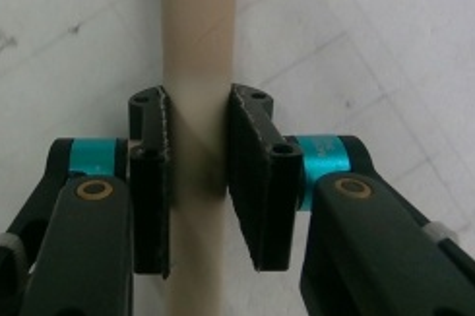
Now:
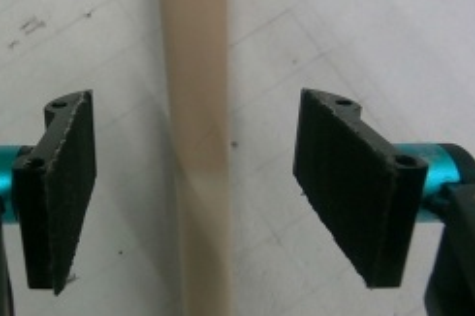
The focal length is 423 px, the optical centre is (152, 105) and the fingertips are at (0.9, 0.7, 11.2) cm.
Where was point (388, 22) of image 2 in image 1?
[473, 54]
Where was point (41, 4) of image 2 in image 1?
[10, 13]
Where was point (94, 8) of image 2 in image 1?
[82, 21]
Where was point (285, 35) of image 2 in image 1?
[339, 67]
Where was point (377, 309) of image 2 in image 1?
out of view
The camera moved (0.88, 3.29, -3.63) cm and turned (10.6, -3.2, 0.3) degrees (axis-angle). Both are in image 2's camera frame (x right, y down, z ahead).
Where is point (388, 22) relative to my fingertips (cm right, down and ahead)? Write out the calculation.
In image 1: (473, 54)
Lens distortion: small
Corrected for the turn = (473, 54) rotated by (-10.6, 3.2, -0.3) degrees = (510, 130)
Shift in x = 510 - 388 = 122 px
Pixels from centre = 510 - 152 = 358 px
Depth = (focal length * move right - pixels from centre * move ahead) / shift = (423 * 0.88 - 358 * (-3.63)) / 122 = (372.24 - (-1299.54)) / 122 = 1671.78 / 122 = 13.7 cm
Right of the camera = (x - centre x) * depth / focal length = (388 - 152) * 13.7 / 423 = 7.6 cm
Down from the camera = (y - centre y) * depth / focal length = (22 - 105) * 13.7 / 423 = -2.7 cm
From the fingertips = (right, down, depth) - fingertips = (7.6, -2.7, 13.7) - (0.9, 0.7, 11.2) = (6.7, -3.4, 2.5) cm
If I closed now, would that point be between the fingertips? no
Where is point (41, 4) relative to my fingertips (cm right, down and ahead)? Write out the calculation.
In image 1: (10, 13)
Lens distortion: small
Corrected for the turn = (10, 13) rotated by (-10.6, 3.2, -0.3) degrees = (38, 94)
Shift in y = 94 - 4 = 90 px
Pixels from centre = 94 - 105 = -11 px
Depth = (focal length * move down - pixels from centre * move ahead) / shift = (423 * 3.29 - (-11) * (-3.63)) / 90 = (1391.67 - 39.93) / 90 = 1351.74 / 90 = 15.0 cm
Right of the camera = (x - centre x) * depth / focal length = (41 - 152) * 15.0 / 423 = -3.9 cm
Down from the camera = (y - centre y) * depth / focal length = (4 - 105) * 15.0 / 423 = -3.6 cm
From the fingertips = (right, down, depth) - fingertips = (-3.9, -3.6, 15.0) - (0.9, 0.7, 11.2) = (-4.8, -4.3, 3.8) cm
If I closed now, would that point be between the fingertips? no
